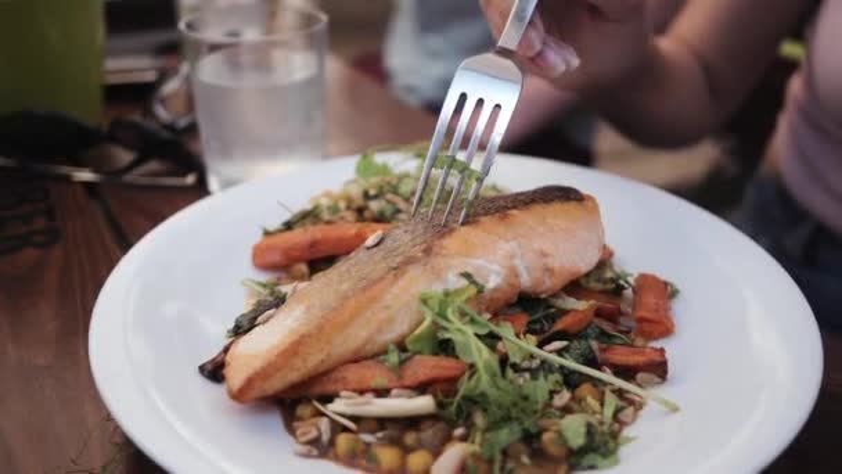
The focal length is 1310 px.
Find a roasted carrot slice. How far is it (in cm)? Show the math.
Position in the image: (380, 376)
Edges: (281, 394), (466, 365)
Span in the image = sqrt((466 - 281)^2 + (394 - 365)^2) = 187 px
Actual span: about 6.2 cm
Depth = focal length * actual span / span in the image = 1310 * 6.2 / 187 = 43.4 cm
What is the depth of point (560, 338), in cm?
46.6
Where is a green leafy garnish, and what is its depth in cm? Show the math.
Position in the image: (478, 351)
Edges: (423, 306), (677, 409)
Span in the image = sqrt((677 - 423)^2 + (409 - 306)^2) = 274 px
Actual span: about 9.2 cm
Depth = focal length * actual span / span in the image = 1310 * 9.2 / 274 = 44.0 cm
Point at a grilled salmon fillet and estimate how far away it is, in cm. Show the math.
Position in the image: (413, 269)
Edges: (225, 369), (598, 208)
Span in the image = sqrt((598 - 225)^2 + (369 - 208)^2) = 406 px
Actual span: about 14.3 cm
Depth = focal length * actual span / span in the image = 1310 * 14.3 / 406 = 46.1 cm
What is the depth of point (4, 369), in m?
0.477
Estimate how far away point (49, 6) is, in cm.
64.8
